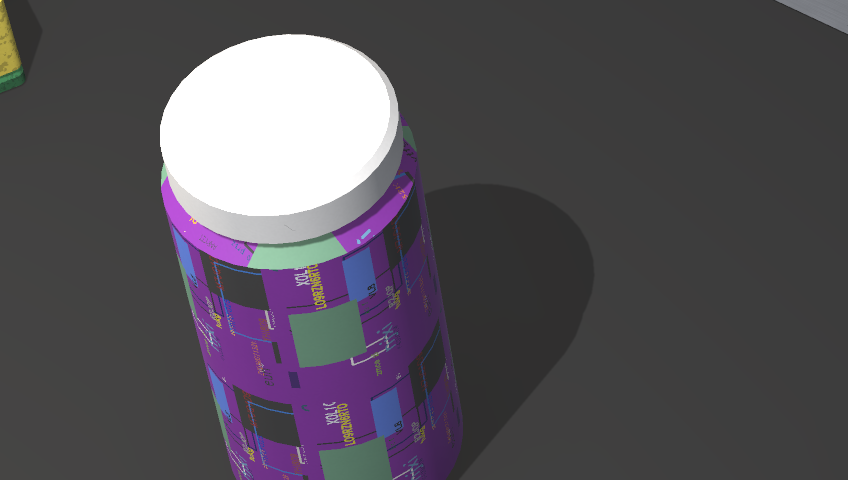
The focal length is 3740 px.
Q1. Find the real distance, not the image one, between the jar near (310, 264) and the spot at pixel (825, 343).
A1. 18.9cm

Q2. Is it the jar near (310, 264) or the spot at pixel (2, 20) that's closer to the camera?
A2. the jar near (310, 264)

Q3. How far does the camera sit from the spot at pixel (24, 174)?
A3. 114.2cm

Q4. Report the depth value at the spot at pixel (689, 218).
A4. 110.2cm

